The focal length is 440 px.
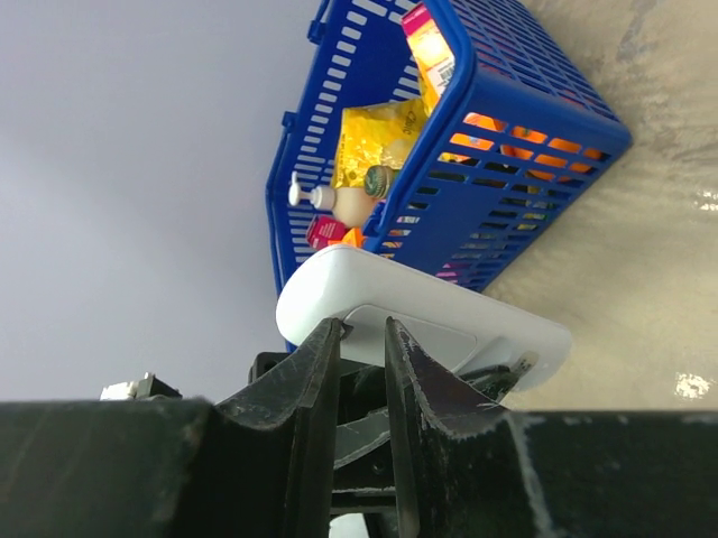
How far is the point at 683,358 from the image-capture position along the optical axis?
320 millimetres

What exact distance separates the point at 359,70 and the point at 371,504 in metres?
0.456

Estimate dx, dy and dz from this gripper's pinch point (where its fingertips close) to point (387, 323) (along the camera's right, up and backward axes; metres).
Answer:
(0.008, 0.002, 0.005)

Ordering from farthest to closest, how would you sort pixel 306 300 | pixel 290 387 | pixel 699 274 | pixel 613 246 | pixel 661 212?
1. pixel 613 246
2. pixel 661 212
3. pixel 699 274
4. pixel 306 300
5. pixel 290 387

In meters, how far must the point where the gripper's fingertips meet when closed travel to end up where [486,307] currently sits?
0.054

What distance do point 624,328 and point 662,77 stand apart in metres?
0.201

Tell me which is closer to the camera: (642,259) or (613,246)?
(642,259)

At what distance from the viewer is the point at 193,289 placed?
2.020ft

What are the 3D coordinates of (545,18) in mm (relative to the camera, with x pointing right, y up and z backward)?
(183, 265, -449)

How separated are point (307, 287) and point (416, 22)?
0.302m

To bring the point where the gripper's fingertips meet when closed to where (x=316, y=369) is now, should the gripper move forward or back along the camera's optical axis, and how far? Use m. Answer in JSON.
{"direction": "back", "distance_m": 0.051}

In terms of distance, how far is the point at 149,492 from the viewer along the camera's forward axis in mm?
31

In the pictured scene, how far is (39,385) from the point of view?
1.826ft

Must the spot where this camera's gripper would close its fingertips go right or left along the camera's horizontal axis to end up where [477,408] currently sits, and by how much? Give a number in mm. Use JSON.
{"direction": "right", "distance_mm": 20}

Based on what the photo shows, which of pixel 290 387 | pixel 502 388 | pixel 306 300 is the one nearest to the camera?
pixel 290 387

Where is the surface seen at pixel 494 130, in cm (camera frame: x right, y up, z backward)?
(8.4, 9.6, -29.1)

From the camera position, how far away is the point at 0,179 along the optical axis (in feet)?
1.667

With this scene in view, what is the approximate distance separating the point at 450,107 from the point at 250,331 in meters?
0.496

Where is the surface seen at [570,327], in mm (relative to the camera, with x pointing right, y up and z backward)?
(189, -48, -409)

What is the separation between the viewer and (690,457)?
0.104 feet

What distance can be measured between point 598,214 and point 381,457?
30.1 centimetres

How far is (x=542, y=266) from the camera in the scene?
443 millimetres

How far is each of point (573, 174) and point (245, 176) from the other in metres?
0.434

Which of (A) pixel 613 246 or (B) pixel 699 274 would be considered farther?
(A) pixel 613 246

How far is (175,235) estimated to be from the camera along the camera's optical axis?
59.6cm

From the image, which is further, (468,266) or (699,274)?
(468,266)

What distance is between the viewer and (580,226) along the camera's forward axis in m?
0.405
